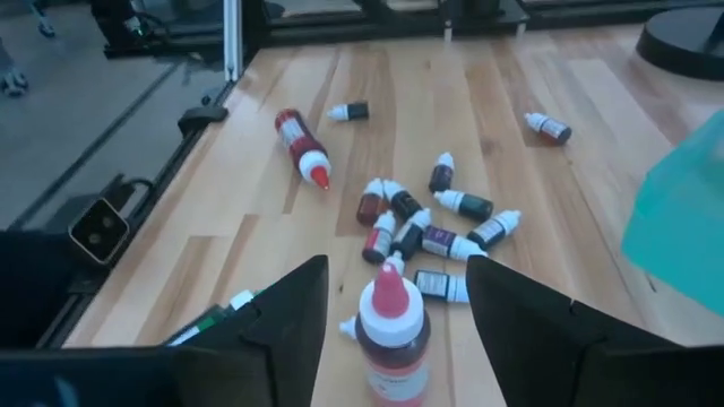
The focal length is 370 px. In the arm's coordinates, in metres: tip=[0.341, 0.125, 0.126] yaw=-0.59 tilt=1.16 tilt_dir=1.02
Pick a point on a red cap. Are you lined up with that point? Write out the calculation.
Red cap: at (390, 297)
Spot straight below the gripper: (400, 361)
Gap right in the image ≈ -0.003 m
Gap up in the image ≈ 0.013 m
Image right, in the arm's axes = (cos(yaw), sin(yaw)) = (cos(-0.59), sin(-0.59)) = (0.831, -0.556)
Image up, in the arm's axes = (-sin(yaw), cos(yaw)) = (0.556, 0.831)
Move = gap right × image right + gap up × image up = -0.003 × (0.831, -0.556) + 0.013 × (0.556, 0.831) = (0.005, 0.012) m
New position = tip + move = (0.341, 0.125) + (0.005, 0.012) = (0.346, 0.137) m
Distance to move = √(0.005² + 0.012²) = 0.013 m
Lined up (within 0.02 m)? 0.013 < 0.02, so yes
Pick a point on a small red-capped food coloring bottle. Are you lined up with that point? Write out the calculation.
Small red-capped food coloring bottle: at (306, 148)
Spot straight below the gripper: (400, 361)
Gap right in the image ≈ -0.075 m
Gap up in the image ≈ 0.220 m
Image right, in the arm's axes = (cos(yaw), sin(yaw)) = (cos(-0.59), sin(-0.59)) = (0.831, -0.556)
Image up, in the arm's axes = (-sin(yaw), cos(yaw)) = (0.556, 0.831)
Move = gap right × image right + gap up × image up = -0.075 × (0.831, -0.556) + 0.220 × (0.556, 0.831) = (0.060, 0.225) m
New position = tip + move = (0.341, 0.125) + (0.060, 0.225) = (0.401, 0.350) m
Distance to move = √(0.060² + 0.225²) = 0.233 m
Lined up (within 0.02 m)? 0.233 ≥ 0.02, so no
